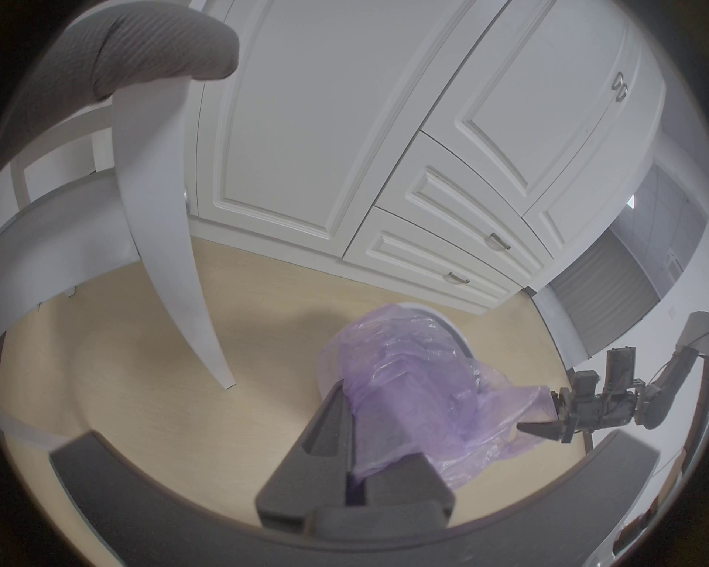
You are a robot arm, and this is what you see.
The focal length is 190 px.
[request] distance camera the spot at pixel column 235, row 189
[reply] 14.0 inches
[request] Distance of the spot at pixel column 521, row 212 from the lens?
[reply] 16.1 inches
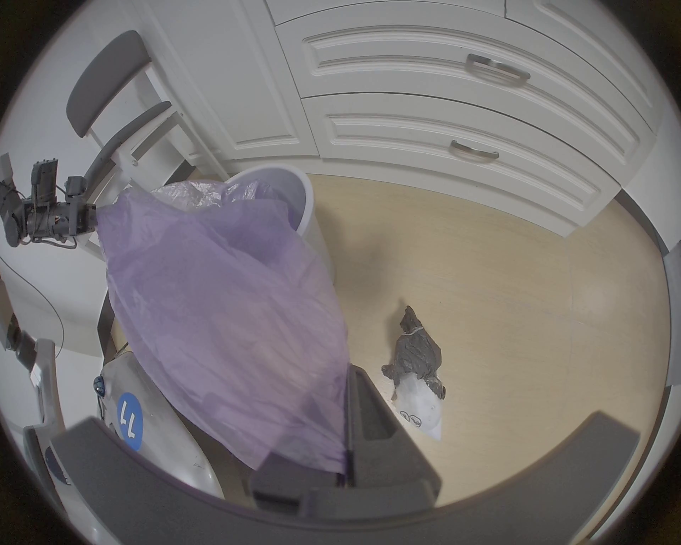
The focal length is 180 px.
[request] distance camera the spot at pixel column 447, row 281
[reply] 14.7 inches
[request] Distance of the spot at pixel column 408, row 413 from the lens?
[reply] 9.8 inches
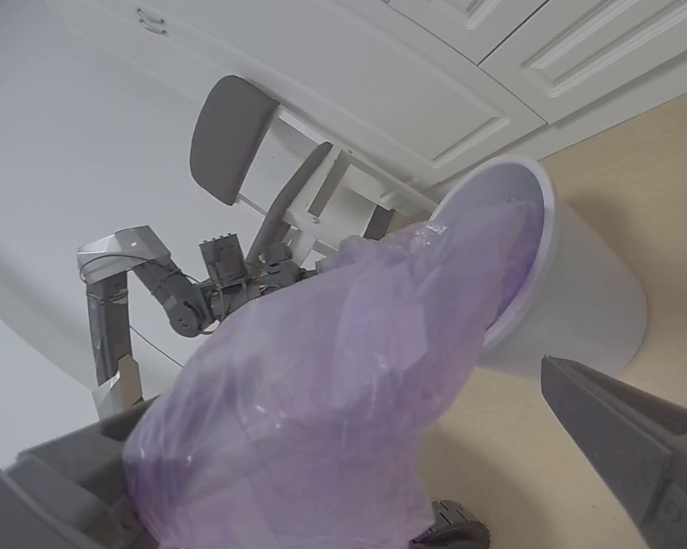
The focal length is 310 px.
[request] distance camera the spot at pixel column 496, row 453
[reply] 16.1 inches
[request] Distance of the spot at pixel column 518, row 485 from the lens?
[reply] 13.7 inches
